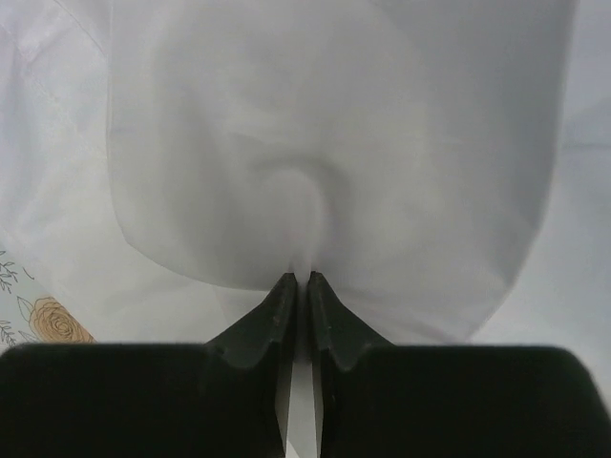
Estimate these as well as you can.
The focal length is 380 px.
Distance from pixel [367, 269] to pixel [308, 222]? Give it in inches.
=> 1.1 in
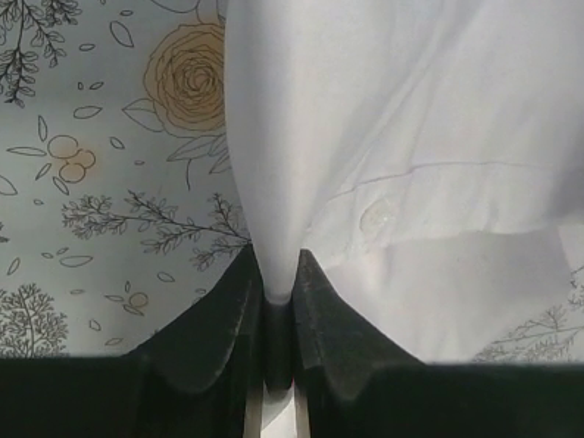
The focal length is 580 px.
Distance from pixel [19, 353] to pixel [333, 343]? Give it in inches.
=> 7.0 in
